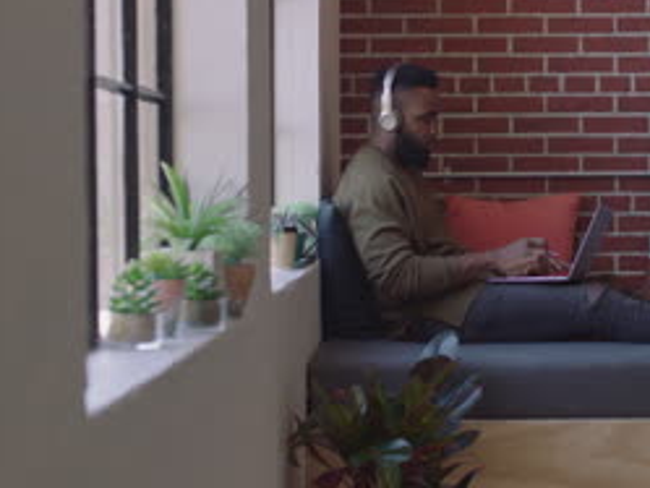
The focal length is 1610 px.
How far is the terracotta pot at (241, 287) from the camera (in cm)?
281.4
